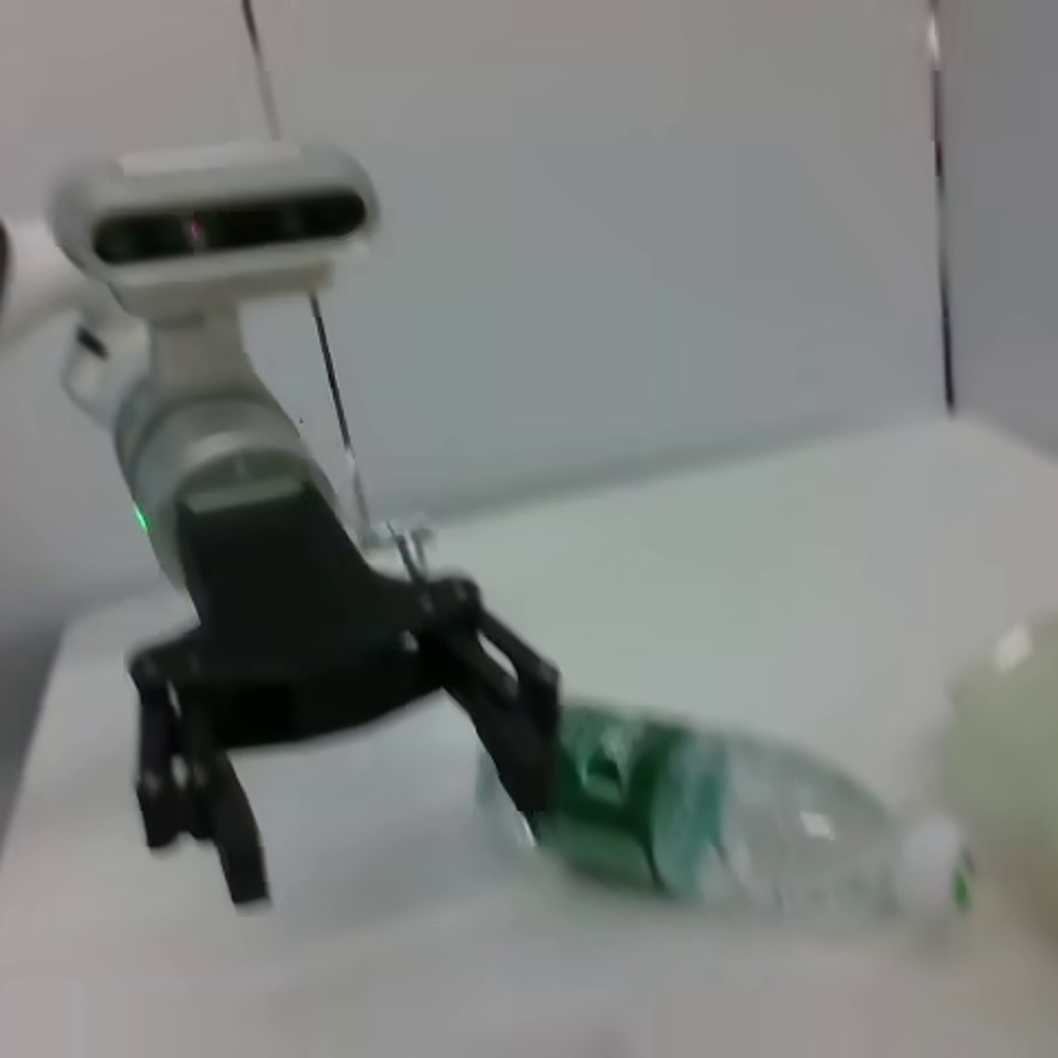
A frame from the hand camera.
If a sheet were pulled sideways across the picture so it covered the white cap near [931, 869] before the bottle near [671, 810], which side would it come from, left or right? Right
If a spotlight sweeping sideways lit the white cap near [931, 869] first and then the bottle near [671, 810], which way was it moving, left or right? Left
